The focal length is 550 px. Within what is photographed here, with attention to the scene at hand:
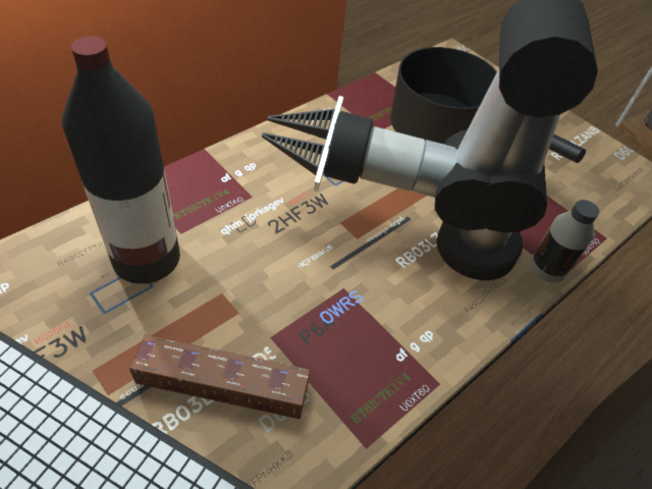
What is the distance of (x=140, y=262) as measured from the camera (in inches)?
26.61

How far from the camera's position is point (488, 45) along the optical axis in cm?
230.9

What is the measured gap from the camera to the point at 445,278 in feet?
2.486

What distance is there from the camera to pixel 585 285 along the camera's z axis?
5.077 feet

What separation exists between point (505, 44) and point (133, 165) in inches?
15.38

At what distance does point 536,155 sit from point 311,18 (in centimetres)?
87.2

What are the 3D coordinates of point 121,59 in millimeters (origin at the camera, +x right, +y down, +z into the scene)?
(-390, -353, 1058)

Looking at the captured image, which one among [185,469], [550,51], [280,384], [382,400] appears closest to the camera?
[550,51]

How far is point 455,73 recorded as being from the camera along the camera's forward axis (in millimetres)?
981

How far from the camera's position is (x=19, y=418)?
574 mm

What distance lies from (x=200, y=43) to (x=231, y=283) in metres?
0.653

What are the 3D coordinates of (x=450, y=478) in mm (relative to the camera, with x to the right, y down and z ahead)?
(267, 500, 1185)

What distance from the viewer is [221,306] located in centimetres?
70.0

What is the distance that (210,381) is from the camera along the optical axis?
1.952ft

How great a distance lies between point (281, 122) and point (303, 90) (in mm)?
802

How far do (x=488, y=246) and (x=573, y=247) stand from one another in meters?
0.104

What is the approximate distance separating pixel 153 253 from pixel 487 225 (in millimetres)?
412

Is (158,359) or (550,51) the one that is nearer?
(550,51)

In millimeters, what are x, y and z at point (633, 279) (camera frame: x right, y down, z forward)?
(875, 100, 1576)

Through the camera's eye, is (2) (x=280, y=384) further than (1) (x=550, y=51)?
Yes

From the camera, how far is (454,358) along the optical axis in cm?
68.2

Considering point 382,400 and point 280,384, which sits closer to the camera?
point 280,384

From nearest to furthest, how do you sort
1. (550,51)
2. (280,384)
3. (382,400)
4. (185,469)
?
(550,51) < (185,469) < (280,384) < (382,400)
